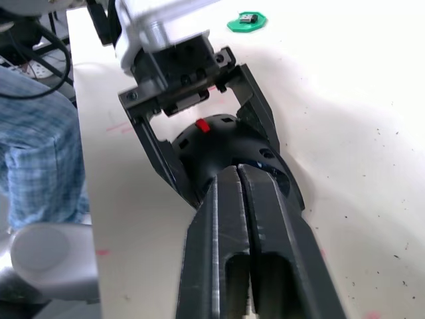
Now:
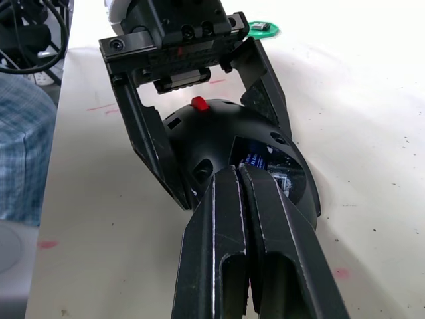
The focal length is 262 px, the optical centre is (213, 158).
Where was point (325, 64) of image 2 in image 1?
[310, 56]
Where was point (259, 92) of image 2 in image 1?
[249, 112]
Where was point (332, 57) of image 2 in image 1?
[317, 47]
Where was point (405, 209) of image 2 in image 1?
[371, 197]
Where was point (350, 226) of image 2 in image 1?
[327, 216]
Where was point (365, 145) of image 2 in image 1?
[343, 140]
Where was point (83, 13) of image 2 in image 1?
[77, 19]
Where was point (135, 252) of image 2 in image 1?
[168, 252]
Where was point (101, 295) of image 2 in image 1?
[149, 285]
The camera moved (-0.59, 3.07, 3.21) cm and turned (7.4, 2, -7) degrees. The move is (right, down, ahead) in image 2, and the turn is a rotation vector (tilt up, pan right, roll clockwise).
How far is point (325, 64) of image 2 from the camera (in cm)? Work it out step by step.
In image 1: (310, 56)
Lens distortion: small
Without the rotation = (310, 56) rotated by (-7.4, -2, 7) degrees = (305, 105)
Disparity in y = 105 − 64 = 41 px
Pixels from centre = 105 − 158 = -53 px
Depth = (focal length × move down − pixels from centre × move ahead) ÷ disparity = (262 × 3.07 − (-53) × 3.21) ÷ 41 = (804.34 − (-170.13)) ÷ 41 = 974.47 ÷ 41 = 23.8 cm
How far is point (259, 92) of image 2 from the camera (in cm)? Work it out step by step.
In image 1: (249, 112)
Lens distortion: small
Without the rotation = (249, 112) rotated by (-7.4, -2, 7) degrees = (243, 150)
Disparity in y = 150 − 92 = 58 px
Pixels from centre = 150 − 158 = -8 px
Depth = (focal length × move down − pixels from centre × move ahead) ÷ disparity = (262 × 3.07 − (-8) × 3.21) ÷ 58 = (804.34 − (-25.68)) ÷ 58 = 830.02 ÷ 58 = 14.3 cm
